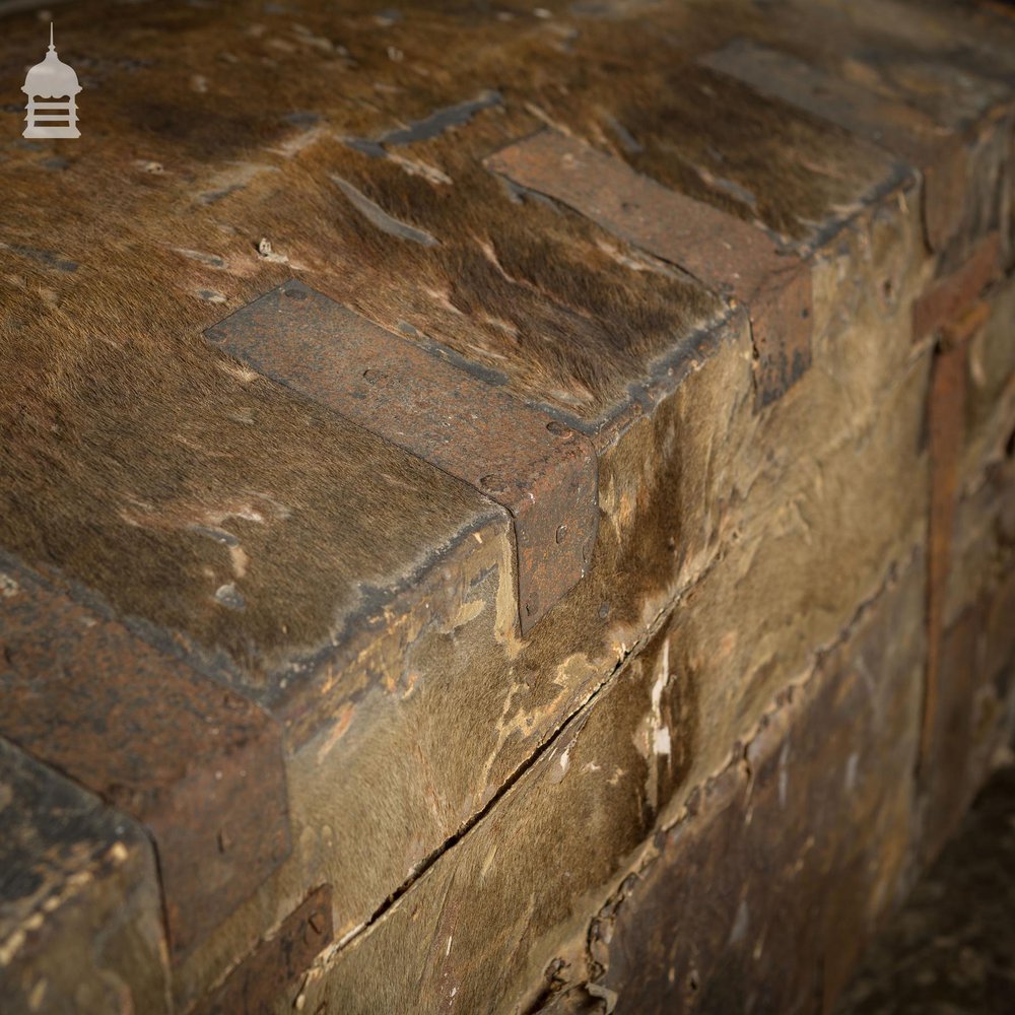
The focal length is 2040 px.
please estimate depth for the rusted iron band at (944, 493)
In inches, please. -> approximately 34.6 inches
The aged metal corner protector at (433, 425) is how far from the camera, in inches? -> approximately 24.0 inches
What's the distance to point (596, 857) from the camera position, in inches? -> approximately 26.5 inches
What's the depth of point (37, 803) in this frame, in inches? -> approximately 19.8 inches
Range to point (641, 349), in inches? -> approximately 25.9 inches
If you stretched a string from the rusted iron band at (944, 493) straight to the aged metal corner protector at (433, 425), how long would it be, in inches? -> approximately 13.5 inches
